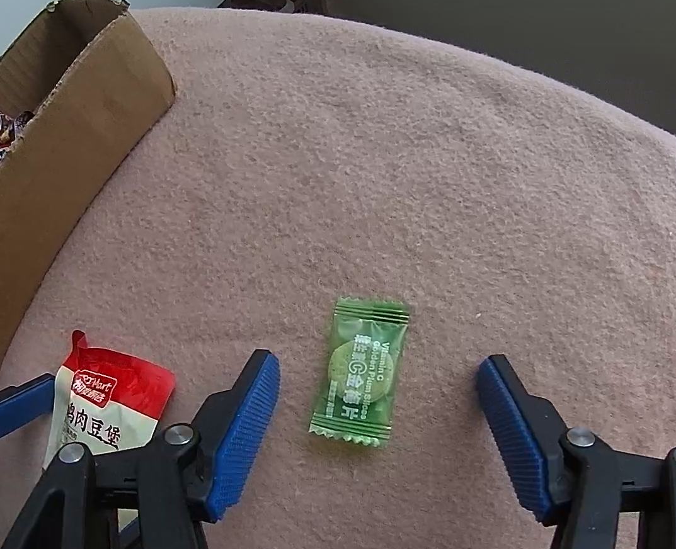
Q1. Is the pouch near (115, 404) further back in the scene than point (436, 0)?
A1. nope

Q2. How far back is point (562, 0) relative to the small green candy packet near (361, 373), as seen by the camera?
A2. 26.8 centimeters

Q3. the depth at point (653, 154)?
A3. 11.8 centimeters

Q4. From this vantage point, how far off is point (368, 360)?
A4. 11.7 centimeters

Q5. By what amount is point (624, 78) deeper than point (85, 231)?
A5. 27.0 centimeters

